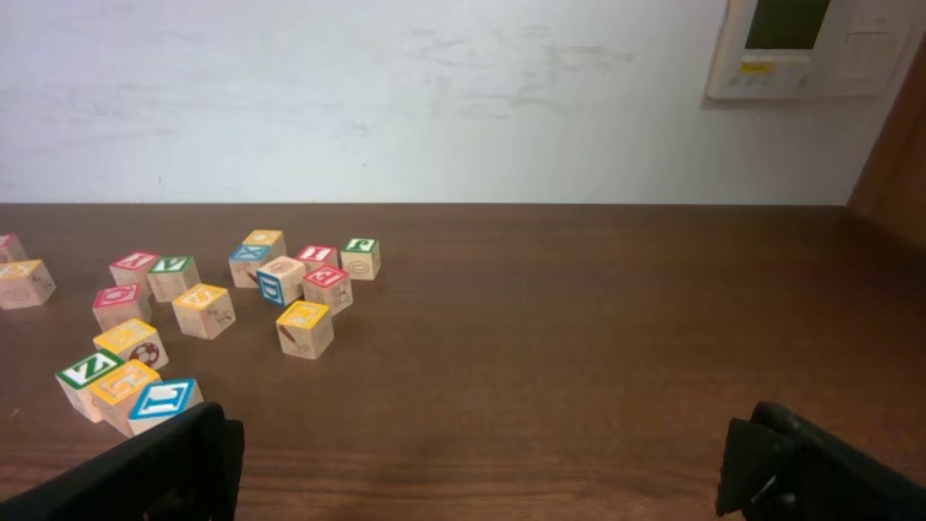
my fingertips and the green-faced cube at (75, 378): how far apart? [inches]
12.6 inches away.

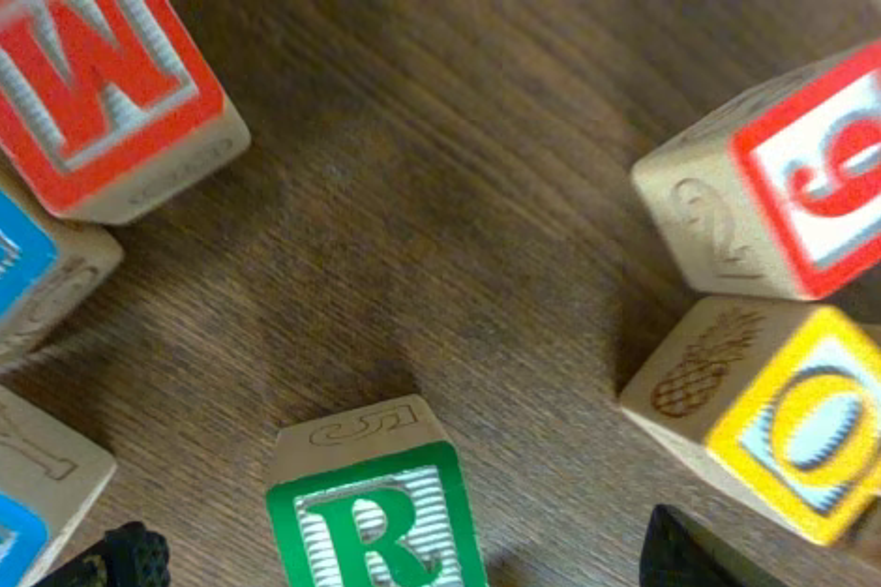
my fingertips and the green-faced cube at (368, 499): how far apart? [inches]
0.4 inches away.

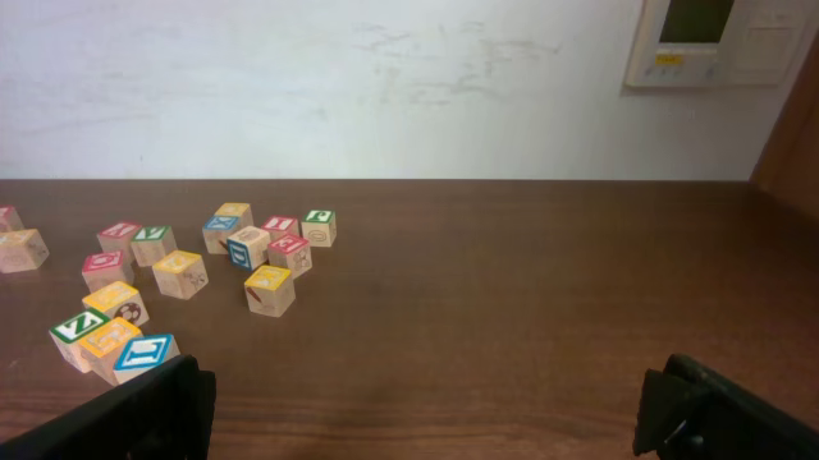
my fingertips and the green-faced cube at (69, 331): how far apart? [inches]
12.6 inches away.

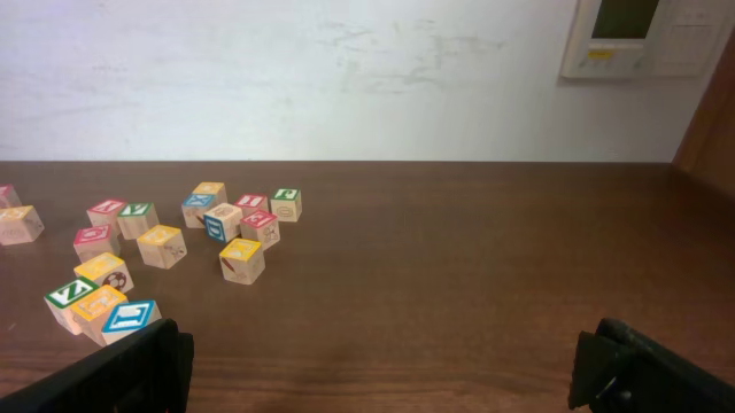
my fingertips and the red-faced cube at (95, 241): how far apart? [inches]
15.0 inches away.

